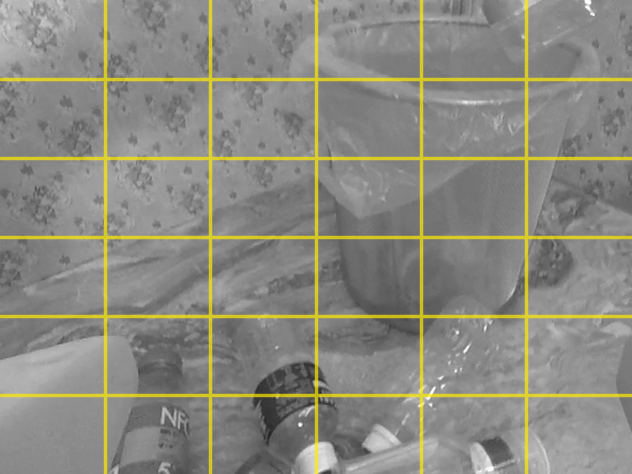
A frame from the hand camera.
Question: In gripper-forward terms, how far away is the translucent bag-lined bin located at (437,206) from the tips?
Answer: 303 millimeters

